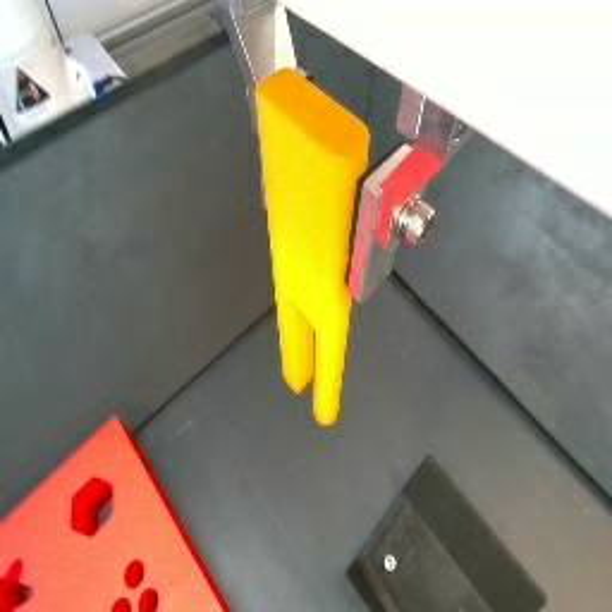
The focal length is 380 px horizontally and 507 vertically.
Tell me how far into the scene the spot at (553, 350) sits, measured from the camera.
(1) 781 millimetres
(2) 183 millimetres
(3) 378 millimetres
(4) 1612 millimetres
3
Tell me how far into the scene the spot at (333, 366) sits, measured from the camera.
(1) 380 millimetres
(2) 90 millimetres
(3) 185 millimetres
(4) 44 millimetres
3
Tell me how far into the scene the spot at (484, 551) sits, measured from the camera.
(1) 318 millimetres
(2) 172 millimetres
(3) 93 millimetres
1
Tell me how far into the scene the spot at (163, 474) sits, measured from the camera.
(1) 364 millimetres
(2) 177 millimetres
1
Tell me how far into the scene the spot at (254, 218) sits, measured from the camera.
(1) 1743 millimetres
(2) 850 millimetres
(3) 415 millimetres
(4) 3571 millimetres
3
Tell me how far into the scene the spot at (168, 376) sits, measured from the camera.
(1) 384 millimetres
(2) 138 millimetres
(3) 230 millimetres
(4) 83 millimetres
1
